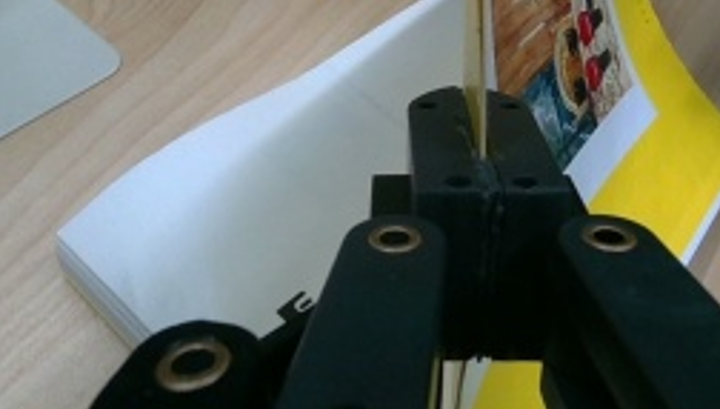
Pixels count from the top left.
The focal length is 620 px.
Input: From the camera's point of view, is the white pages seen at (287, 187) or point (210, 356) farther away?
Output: the white pages seen at (287, 187)
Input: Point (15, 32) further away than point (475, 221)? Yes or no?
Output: yes
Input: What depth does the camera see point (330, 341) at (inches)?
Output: 2.5 inches
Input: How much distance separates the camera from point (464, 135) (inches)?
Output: 4.2 inches
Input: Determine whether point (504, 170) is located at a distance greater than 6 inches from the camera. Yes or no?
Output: no
